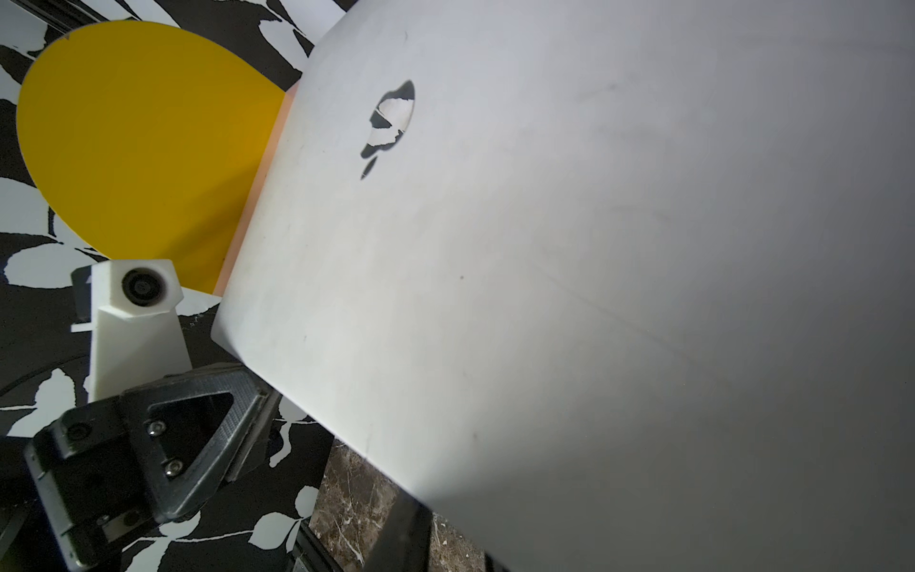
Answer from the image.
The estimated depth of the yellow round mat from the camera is 0.255 m.
